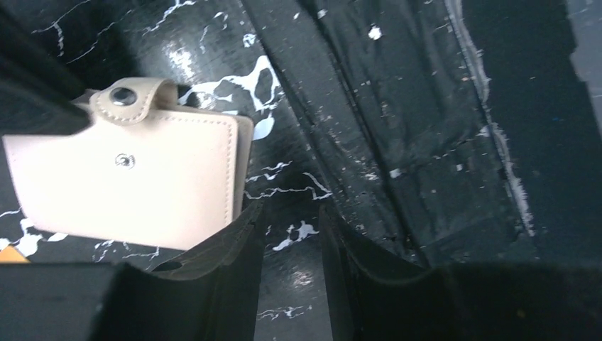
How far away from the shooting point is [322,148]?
0.18 meters

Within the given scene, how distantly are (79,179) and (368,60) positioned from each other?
6.27 inches

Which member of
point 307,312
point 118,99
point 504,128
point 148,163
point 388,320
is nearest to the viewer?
point 388,320

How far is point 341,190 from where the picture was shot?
0.624ft

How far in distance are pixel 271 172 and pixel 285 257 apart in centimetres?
5.2

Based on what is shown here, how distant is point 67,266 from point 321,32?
0.536 ft

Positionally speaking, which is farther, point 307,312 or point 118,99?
point 307,312

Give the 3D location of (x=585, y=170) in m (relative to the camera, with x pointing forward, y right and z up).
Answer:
(0.176, 0.169, 0.001)

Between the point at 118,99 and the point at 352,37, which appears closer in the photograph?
the point at 118,99

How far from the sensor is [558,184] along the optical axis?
0.18 metres

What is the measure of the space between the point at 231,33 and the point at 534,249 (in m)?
0.22

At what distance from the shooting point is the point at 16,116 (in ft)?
0.39

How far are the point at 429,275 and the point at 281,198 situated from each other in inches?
5.62

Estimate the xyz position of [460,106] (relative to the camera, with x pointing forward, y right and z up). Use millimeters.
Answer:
(171, 93, 37)

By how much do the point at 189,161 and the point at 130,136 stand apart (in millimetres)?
29

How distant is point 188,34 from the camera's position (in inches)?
6.26

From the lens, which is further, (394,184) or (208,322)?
(394,184)

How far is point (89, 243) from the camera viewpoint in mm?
178

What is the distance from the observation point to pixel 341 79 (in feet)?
0.56

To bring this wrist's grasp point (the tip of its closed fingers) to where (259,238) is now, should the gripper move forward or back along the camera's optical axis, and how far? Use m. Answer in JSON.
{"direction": "back", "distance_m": 0.023}

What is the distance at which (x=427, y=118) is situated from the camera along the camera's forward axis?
17.3 cm

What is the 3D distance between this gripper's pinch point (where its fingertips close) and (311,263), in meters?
0.05

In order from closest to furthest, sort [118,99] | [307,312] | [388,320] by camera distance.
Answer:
[388,320] → [118,99] → [307,312]

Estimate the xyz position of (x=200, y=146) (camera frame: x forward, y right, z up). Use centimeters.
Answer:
(14.5, -4.5, 1.3)

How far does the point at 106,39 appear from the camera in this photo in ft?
0.52

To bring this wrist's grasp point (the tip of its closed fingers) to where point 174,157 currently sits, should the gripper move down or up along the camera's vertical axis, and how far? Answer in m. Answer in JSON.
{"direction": "up", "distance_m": 0.025}

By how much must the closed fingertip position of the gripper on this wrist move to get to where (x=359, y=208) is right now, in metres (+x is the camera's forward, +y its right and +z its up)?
(0.042, 0.042, -0.004)
